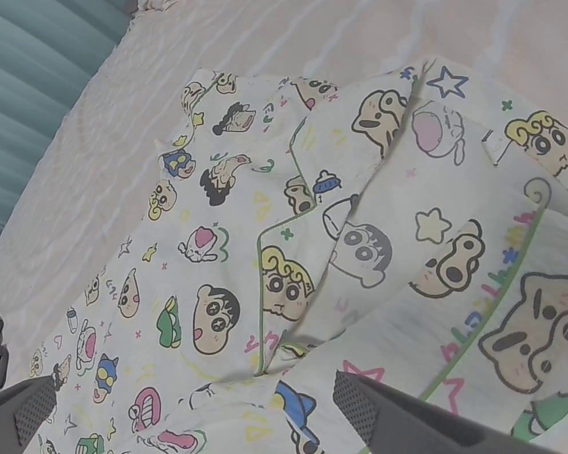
Question: camera to the spot at [442, 394] distance pls
In inches, please.
Answer: 4.9

Question: Which is farther away in this picture, the spot at [81, 385] or the spot at [286, 331]?
Answer: spot at [81, 385]

Question: Please tell me the depth of the spot at [221, 126] as seen from the camera. In inches, please.
Answer: 12.2

Question: Given the spot at [7, 310] and the spot at [168, 452], return the one closer to the camera.
Answer: spot at [168, 452]

Question: Where along the depth axis is the spot at [248, 319], counting from the camera? In inches, please.
Answer: 8.0

Question: Length of the straight line joining the spot at [442, 394] and the spot at [7, 310]? In inches, please.
Answer: 34.8

